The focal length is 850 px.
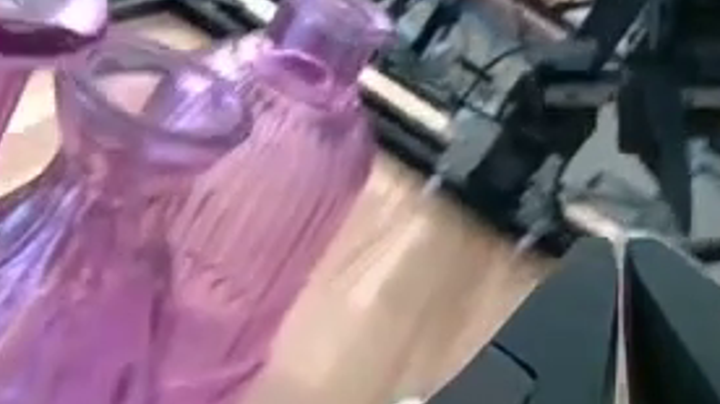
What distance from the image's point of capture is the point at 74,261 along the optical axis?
190 mm

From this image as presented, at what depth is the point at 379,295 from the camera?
64.6 cm

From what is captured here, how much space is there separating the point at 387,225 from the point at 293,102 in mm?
520

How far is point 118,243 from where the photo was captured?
0.632 ft

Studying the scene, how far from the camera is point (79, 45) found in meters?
0.107

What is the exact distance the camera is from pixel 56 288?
190mm

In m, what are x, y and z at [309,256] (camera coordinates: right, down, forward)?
(-0.013, 0.015, 0.248)

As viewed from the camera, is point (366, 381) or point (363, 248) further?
point (363, 248)

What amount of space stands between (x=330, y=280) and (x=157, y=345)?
42.5 cm

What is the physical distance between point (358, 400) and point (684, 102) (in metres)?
0.270

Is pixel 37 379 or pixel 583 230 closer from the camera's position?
pixel 37 379

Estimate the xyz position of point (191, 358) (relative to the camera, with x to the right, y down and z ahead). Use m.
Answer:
(-0.044, 0.042, 0.250)

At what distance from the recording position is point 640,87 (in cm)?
40.2

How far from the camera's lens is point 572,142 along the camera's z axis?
2.676ft

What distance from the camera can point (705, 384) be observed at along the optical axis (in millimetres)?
67

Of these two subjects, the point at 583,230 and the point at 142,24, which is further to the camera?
the point at 583,230

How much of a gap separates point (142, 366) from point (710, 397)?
162 mm

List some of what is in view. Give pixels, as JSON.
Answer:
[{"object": "pink vases", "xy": [22, 199]}]
